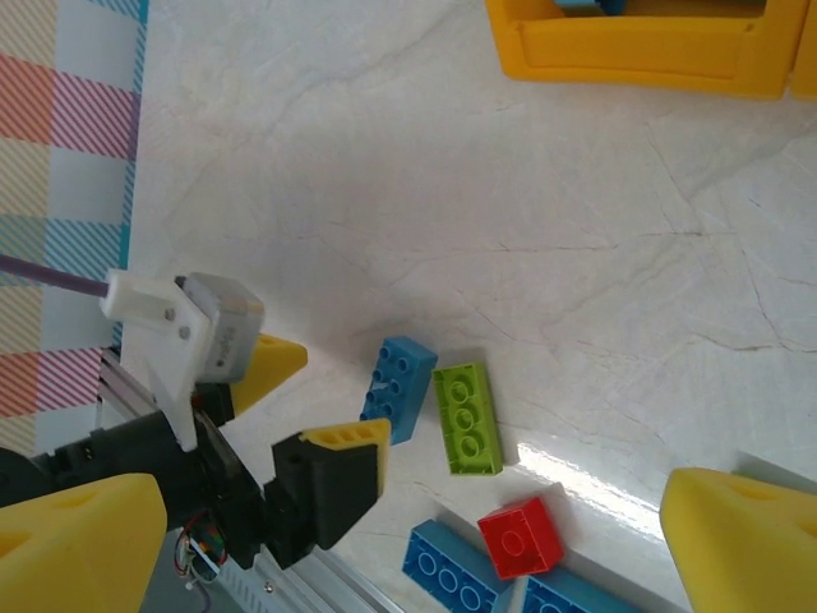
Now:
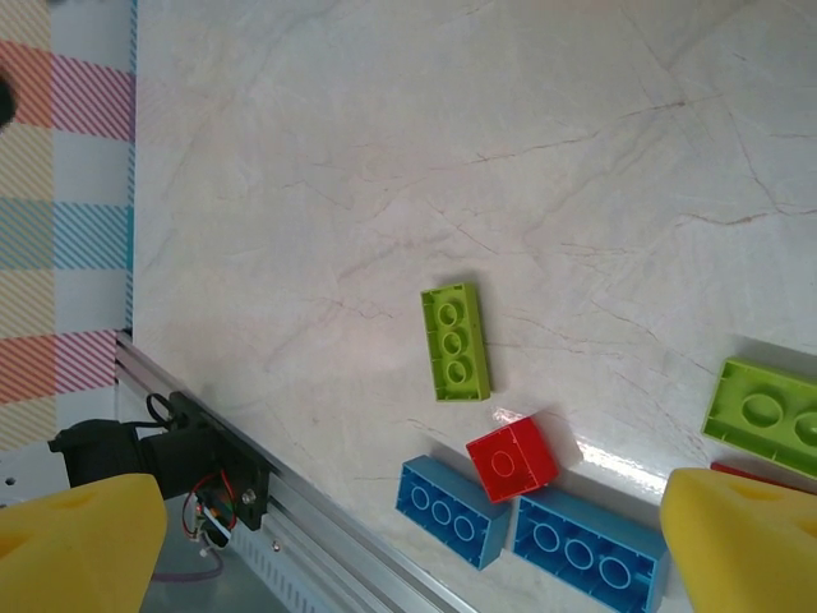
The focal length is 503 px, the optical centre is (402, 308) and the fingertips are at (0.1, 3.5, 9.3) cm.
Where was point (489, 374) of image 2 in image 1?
[501, 451]
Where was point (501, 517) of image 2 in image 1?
[506, 590]
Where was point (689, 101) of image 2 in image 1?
[706, 233]
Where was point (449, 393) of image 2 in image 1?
[462, 467]
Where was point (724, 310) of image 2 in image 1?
[728, 427]
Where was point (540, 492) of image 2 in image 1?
[547, 572]
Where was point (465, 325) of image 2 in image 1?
[476, 402]
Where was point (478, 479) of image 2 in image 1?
[486, 552]
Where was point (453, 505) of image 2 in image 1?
[460, 575]
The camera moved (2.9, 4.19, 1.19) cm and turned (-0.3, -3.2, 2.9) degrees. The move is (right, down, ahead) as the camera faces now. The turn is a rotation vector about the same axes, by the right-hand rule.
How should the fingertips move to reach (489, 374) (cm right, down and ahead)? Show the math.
Same point in image 1: (501, 451)
Lens distortion: small
Without the rotation = (501, 451) rotated by (0.3, 3.2, -2.9) degrees = (538, 444)
Parallax in y = 444 − 374 = 70 px
Pixels from centre = 444 − 308 = 136 px
Depth = (focal length × move down − pixels from centre × move ahead) / parallax = (503 × 4.19 − 136 × 1.19) / 70 = (2107.57 − 161.84) / 70 = 1945.73 / 70 = 27.8 cm
Right of the camera = (x − centre x) × depth / focal length = (489 − 402) × 27.8 / 503 = 4.8 cm
Down from the camera = (y − centre y) × depth / focal length = (374 − 308) × 27.8 / 503 = 3.6 cm
From the fingertips = (right, down, depth) − fingertips = (4.8, 3.6, 27.8) − (0.1, 3.5, 9.3) = (4.7, 0.1, 18.5) cm
Is that point where the fingertips would close? no
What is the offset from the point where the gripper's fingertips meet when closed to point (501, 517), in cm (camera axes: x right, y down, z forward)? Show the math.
Same point in image 1: (506, 590)
Lens distortion: small
Without the rotation = (506, 590) rotated by (0.3, 3.2, -2.9) degrees = (550, 584)
Parallax in y = 584 − 517 = 67 px
Pixels from centre = 584 − 308 = 276 px
Depth = (focal length × move down − pixels from centre × move ahead) / parallax = (503 × 4.19 − 276 × 1.19) / 67 = (2107.57 − 328.44) / 67 = 1779.13 / 67 = 26.6 cm
Right of the camera ≈ 5.2 cm
Down from the camera ≈ 11.2 cm
From the fingertips = (right, down, depth) − fingertips = (5.2, 11.2, 26.6) − (0.1, 3.5, 9.3) = (5.1, 7.7, 17.3) cm
Is that point where the fingertips would close? no
